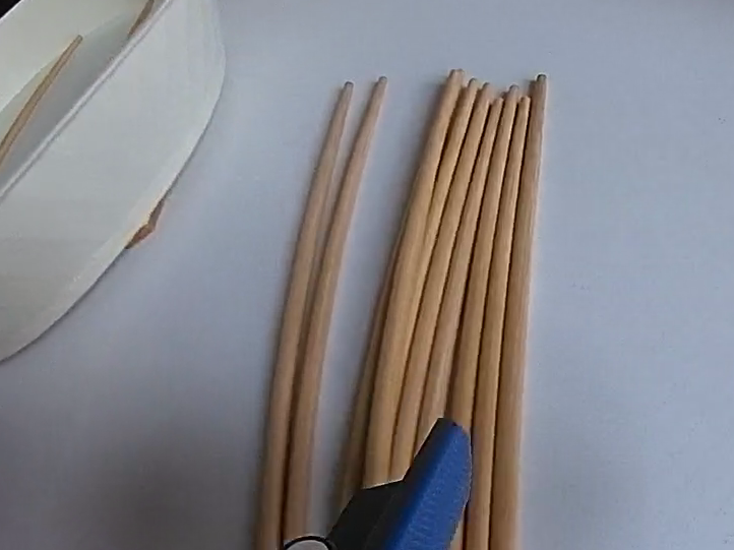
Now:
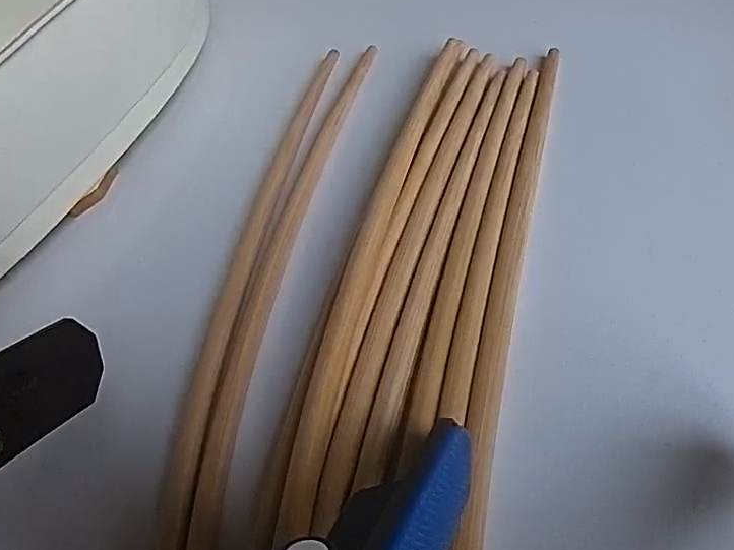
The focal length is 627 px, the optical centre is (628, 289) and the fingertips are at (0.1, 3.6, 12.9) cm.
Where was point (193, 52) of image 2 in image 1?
[218, 84]
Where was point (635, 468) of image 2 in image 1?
[647, 464]
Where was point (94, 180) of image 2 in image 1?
[145, 215]
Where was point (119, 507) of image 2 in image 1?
[215, 508]
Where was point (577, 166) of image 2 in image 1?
[569, 183]
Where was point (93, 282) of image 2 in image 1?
[153, 308]
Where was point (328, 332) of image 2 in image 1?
[384, 345]
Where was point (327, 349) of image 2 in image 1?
[385, 360]
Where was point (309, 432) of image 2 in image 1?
[377, 436]
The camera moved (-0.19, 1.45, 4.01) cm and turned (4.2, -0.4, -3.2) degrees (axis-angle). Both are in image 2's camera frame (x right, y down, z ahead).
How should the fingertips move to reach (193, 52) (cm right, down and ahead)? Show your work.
Match in image 1: (218, 84)
Lens distortion: too large to triangulate
Depth by eye ~ 21.5 cm
Right of the camera ~ -19.4 cm
Down from the camera ~ -10.6 cm
From the fingertips = (right, down, depth) - fingertips = (-19.4, -10.6, 21.5) - (0.1, 3.6, 12.9) = (-19.5, -14.2, 8.6) cm
Is that point where the fingertips would close? no
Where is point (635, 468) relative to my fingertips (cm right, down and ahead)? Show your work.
Match in image 1: (647, 464)
Lens distortion: too large to triangulate
Depth by eye ~ 13.0 cm
Right of the camera = (x - centre x) * depth / focal length = (635 - 628) * 13.0 / 627 = 0.1 cm
Down from the camera = (y - centre y) * depth / focal length = (468 - 289) * 13.0 / 627 = 3.7 cm
From the fingertips = (right, down, depth) - fingertips = (0.1, 3.7, 13.0) - (0.1, 3.6, 12.9) = (0.0, 0.1, 0.1) cm
Is that point where the fingertips would close? yes
